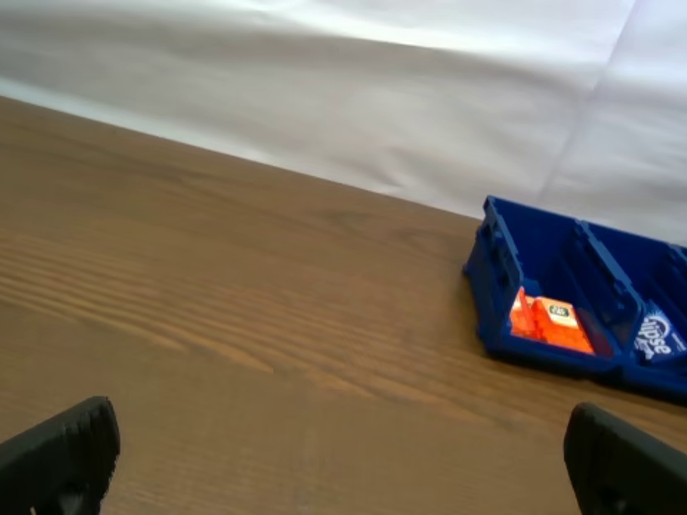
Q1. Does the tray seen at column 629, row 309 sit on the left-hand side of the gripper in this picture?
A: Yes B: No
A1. B

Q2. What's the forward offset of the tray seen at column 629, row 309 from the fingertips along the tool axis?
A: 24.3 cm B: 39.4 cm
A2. A

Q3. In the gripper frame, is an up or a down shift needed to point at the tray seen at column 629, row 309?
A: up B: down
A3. B

